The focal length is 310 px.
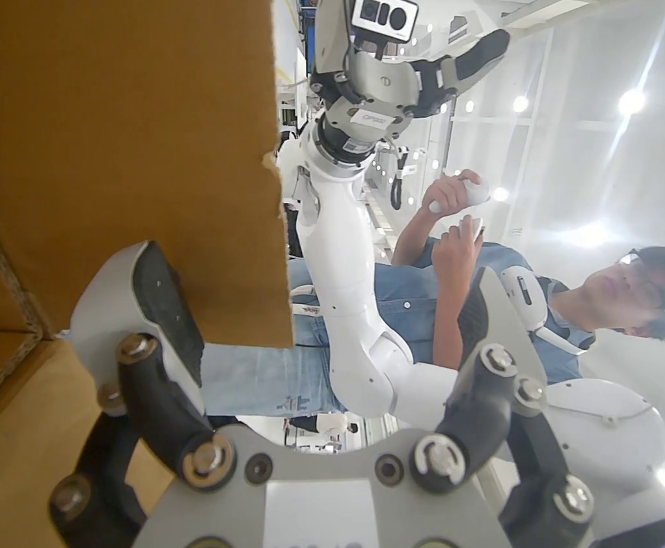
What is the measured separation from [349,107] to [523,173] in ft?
15.837

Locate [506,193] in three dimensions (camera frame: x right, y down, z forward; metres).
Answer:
(2.538, -1.169, 4.417)

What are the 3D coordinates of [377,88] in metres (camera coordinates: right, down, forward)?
(0.034, -0.141, 0.226)

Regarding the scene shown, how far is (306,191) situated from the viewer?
1.161ft

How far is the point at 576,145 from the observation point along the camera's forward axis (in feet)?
10.766

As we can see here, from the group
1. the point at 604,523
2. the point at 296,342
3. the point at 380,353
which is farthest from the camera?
the point at 296,342

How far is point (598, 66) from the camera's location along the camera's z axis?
3002mm

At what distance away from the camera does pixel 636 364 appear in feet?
8.310

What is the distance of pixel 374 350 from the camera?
43.4 centimetres

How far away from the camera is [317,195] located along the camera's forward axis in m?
0.346

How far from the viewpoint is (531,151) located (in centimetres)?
397.6

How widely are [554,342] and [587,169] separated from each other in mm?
3510

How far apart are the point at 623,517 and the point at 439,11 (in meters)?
6.443

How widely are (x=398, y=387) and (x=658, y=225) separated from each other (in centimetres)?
332.2

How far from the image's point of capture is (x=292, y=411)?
691 millimetres

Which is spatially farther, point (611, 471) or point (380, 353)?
point (380, 353)

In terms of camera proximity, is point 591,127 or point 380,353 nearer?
point 380,353

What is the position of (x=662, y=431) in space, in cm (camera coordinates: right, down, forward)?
(32.8, 15.8, 29.3)

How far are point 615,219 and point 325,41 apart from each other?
3.766m

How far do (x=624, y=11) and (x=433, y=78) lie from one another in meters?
4.560

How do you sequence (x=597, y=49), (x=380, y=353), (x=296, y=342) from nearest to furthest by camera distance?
1. (x=380, y=353)
2. (x=296, y=342)
3. (x=597, y=49)

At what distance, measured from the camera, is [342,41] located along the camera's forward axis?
0.190 metres

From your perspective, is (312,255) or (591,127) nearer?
(312,255)
